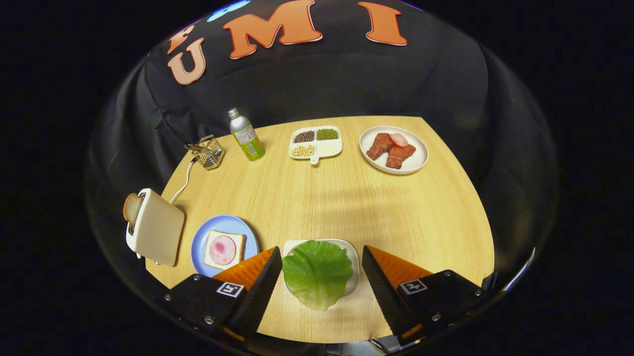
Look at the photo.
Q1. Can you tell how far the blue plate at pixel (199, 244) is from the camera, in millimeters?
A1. About 303 millimeters.

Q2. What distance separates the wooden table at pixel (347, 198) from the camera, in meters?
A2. About 0.357 meters.

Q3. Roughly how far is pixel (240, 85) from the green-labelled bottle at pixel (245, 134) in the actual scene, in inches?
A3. About 14.0 inches.

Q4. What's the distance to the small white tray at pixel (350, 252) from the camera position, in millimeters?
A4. About 276 millimeters.

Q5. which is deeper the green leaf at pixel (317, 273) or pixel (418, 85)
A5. Pixel (418, 85).

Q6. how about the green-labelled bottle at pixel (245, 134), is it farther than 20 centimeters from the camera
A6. Yes.

